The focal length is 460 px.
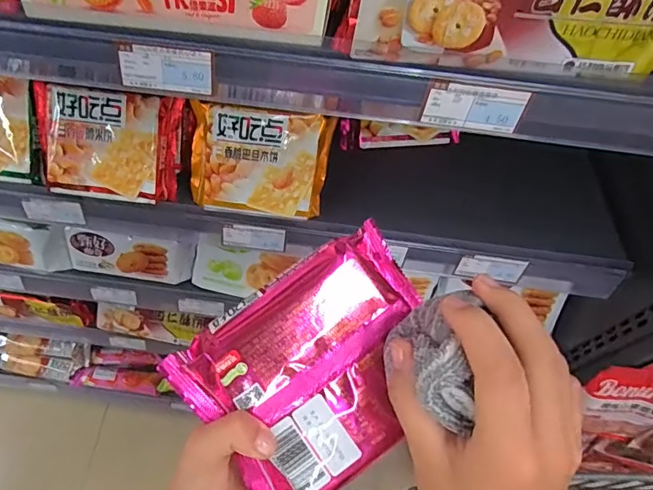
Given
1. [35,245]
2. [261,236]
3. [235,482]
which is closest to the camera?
[235,482]

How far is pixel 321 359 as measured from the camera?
26.2cm

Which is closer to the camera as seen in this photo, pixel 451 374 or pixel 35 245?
pixel 451 374

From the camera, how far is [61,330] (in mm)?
952

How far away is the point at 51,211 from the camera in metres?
0.519

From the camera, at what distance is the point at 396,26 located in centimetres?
33.4

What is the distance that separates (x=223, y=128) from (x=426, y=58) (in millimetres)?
217

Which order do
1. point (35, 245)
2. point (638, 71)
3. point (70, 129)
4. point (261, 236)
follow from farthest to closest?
1. point (35, 245)
2. point (261, 236)
3. point (70, 129)
4. point (638, 71)

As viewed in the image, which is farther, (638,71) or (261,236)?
(261,236)

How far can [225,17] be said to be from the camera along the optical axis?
331 mm

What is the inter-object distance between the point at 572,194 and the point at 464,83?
0.380m

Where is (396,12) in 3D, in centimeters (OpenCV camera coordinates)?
(4.7, -16.3, 32.7)

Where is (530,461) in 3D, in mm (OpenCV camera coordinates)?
(78, 84, 193)

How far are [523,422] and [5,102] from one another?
1.778ft

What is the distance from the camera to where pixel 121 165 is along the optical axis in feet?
1.554

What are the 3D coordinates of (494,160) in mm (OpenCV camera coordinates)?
(248, -128, 729)

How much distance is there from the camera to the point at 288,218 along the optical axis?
523mm

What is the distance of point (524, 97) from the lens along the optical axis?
0.371 meters

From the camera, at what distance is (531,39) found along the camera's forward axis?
1.136 ft

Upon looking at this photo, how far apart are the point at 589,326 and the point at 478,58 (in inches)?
19.29

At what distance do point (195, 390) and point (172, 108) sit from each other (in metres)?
0.327

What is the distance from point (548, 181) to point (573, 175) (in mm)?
31
